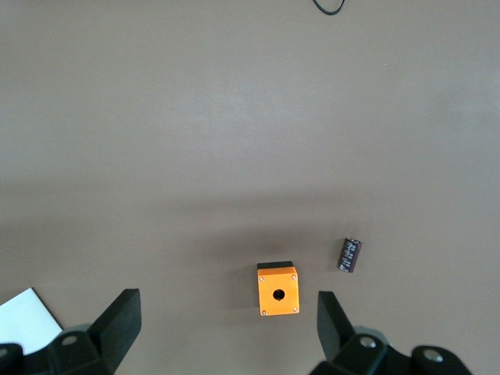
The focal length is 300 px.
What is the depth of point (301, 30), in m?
0.550
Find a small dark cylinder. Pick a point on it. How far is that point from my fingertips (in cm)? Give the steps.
Where the fingertips would meet: at (232, 298), depth ~ 16.4 cm
Small dark cylinder: at (348, 255), depth ~ 57.9 cm
Ahead = object depth - fingertip depth = 57.9 - 16.4 = 41.5 cm
Right of the fingertips ~ 19.7 cm
Down from the fingertips ~ 6.9 cm
Distance = sqrt(ahead**2 + right**2 + down**2) = sqrt(41.5**2 + 19.7**2 + 6.9**2) = 46.5 cm
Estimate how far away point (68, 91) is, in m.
0.556
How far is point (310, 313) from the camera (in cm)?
62.3
